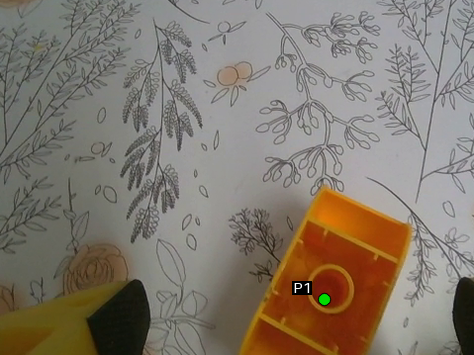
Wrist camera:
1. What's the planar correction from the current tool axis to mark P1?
0.007 m right and 0.015 m down, roughly.
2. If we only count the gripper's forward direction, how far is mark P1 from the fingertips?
0.014 m forward.
